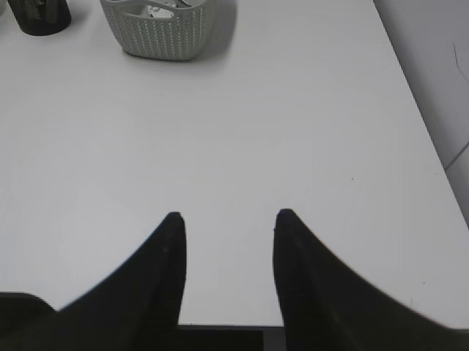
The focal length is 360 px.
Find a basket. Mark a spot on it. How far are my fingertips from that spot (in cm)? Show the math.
Where the fingertips would meet: at (232, 237), depth ≈ 12.1 cm
Basket: at (176, 36), depth ≈ 48.2 cm
Forward = object depth - fingertip depth = 48.2 - 12.1 = 36.1 cm
Right of the fingertips ≈ -7.8 cm
Down from the fingertips ≈ -19.3 cm
Distance = √(forward² + right² + down²) = √(36.1² + (-7.8)² + (-19.3)²) = 41.7 cm
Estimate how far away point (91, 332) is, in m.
0.06
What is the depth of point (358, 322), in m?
0.06
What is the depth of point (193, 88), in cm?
49.3
